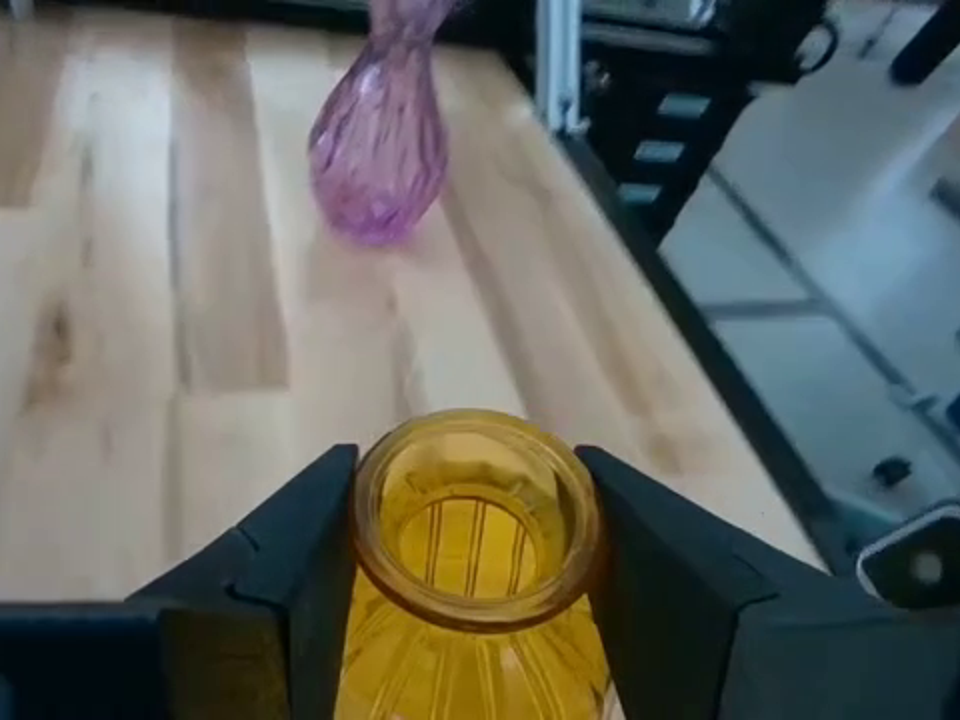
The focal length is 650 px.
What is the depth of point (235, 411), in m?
0.227
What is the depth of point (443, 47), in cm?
47.0
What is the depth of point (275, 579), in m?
0.064
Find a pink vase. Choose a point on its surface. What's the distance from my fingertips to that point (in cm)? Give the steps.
Where the fingertips would meet: pixel (476, 479), depth: about 11.0 cm
Pink vase: pixel (379, 149), depth: about 26.7 cm
Ahead = object depth - fingertip depth = 26.7 - 11.0 = 15.7 cm
Right of the fingertips: about -2.5 cm
Down from the fingertips: about -10.9 cm
Distance = sqrt(ahead^2 + right^2 + down^2) = sqrt(15.7^2 + (-2.5)^2 + (-10.9)^2) = 19.3 cm
